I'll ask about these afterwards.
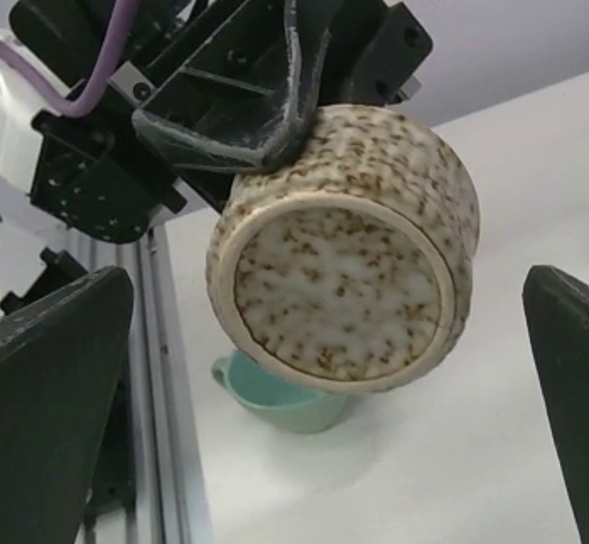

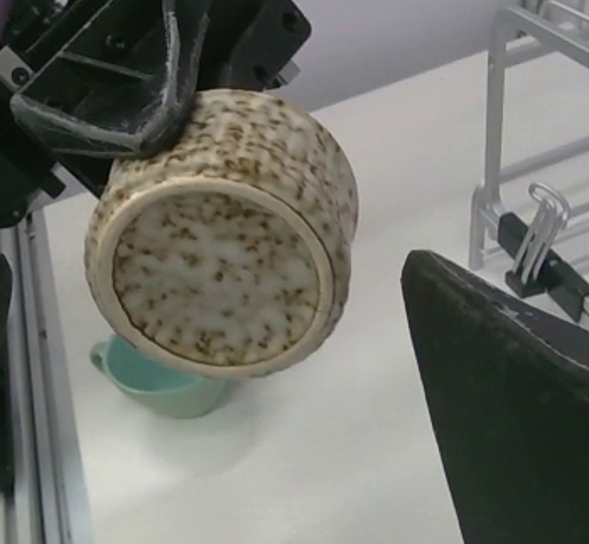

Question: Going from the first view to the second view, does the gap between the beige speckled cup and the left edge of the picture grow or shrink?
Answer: shrink

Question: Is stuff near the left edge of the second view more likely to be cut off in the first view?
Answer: no

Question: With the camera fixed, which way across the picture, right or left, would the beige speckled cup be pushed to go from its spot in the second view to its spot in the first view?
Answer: right

